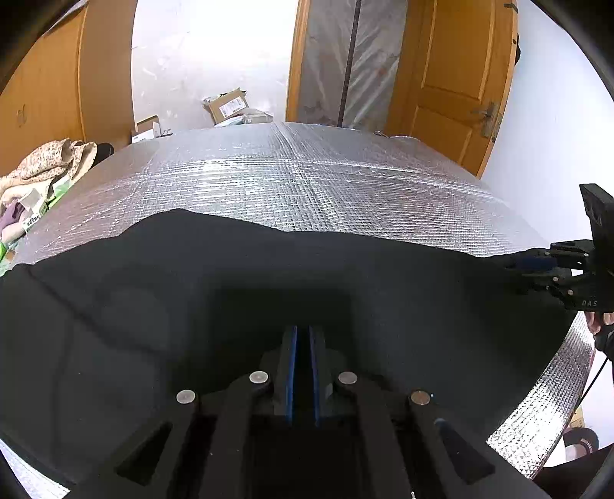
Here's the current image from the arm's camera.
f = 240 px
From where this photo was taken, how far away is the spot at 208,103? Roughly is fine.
About 98 cm

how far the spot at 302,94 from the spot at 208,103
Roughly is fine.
About 67 cm

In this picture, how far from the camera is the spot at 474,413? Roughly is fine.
About 9 cm

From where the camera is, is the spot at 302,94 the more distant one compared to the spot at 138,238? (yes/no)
Yes

